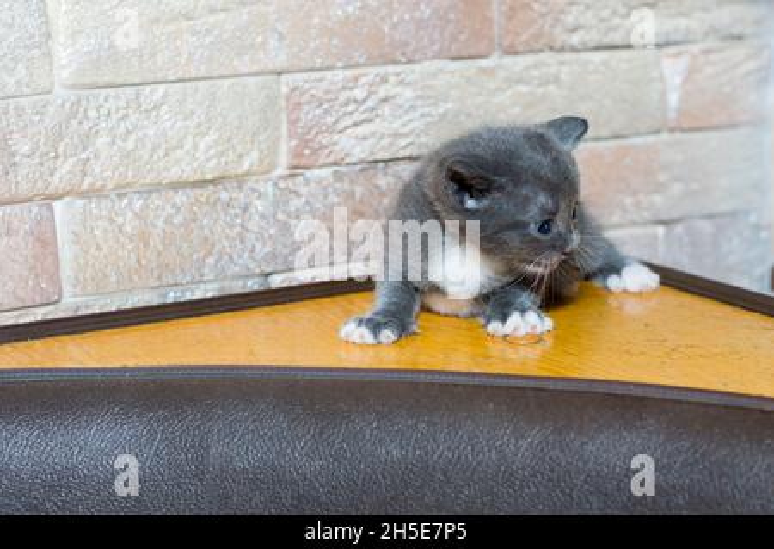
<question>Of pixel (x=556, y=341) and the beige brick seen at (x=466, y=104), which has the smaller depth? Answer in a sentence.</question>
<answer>Pixel (x=556, y=341) sits closer.</answer>
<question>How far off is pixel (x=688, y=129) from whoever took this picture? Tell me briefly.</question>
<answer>98 centimetres, roughly.</answer>
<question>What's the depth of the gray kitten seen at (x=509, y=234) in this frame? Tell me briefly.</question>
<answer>81 centimetres.</answer>
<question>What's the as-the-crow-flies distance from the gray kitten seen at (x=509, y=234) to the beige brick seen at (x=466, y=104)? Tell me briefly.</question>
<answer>Just about 14 centimetres.</answer>
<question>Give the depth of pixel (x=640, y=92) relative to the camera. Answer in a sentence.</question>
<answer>I'd say 96 centimetres.</answer>
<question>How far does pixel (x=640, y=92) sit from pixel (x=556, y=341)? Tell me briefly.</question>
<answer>Best guess: 22 centimetres.</answer>
